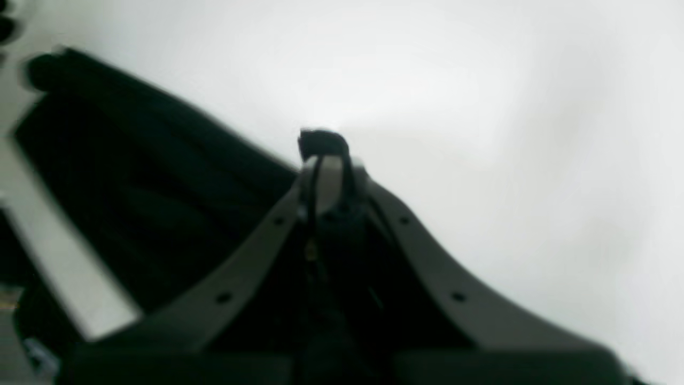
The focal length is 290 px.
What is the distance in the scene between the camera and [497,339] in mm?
48

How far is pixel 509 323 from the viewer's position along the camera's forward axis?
5.1cm

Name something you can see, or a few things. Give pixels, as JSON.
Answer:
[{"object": "black T-shirt", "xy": [133, 202]}]

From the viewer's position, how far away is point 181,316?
54mm

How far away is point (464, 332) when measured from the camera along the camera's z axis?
5.0 centimetres

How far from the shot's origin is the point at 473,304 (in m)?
0.057
